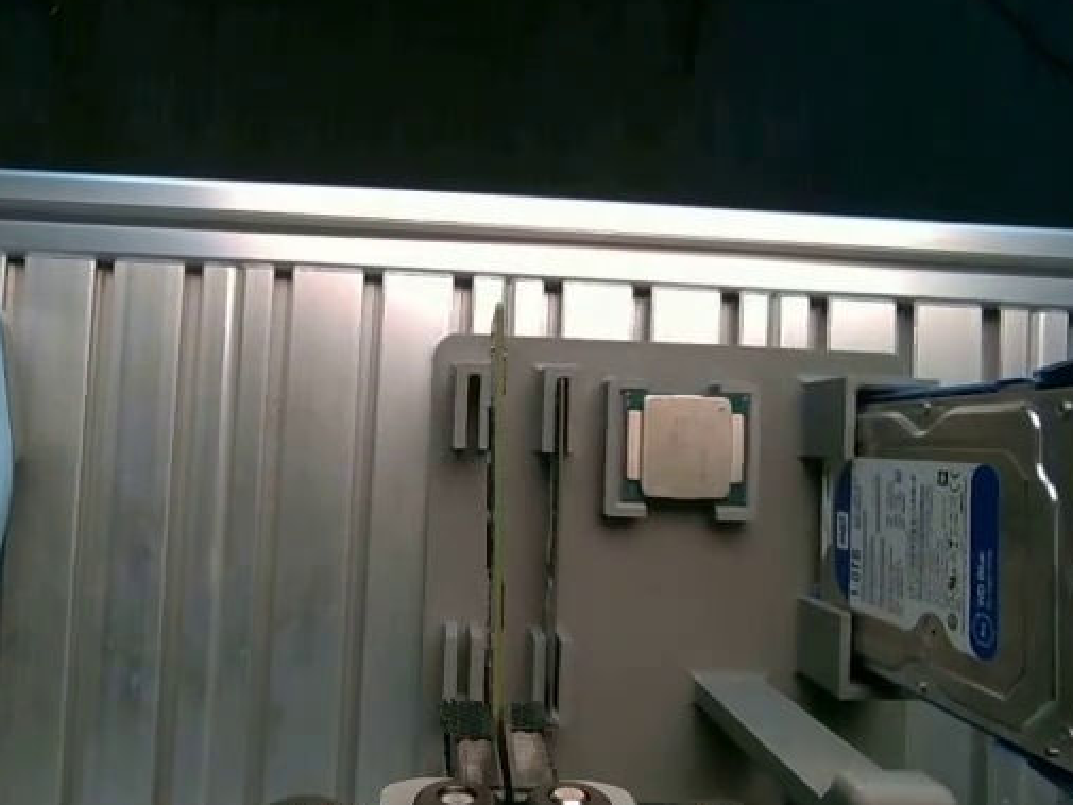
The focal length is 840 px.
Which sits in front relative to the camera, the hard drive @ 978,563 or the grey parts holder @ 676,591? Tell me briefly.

The hard drive, I think.

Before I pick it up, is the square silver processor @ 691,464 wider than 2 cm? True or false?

True

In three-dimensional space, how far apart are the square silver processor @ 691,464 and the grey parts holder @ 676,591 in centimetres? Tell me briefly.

5.7 cm or so.

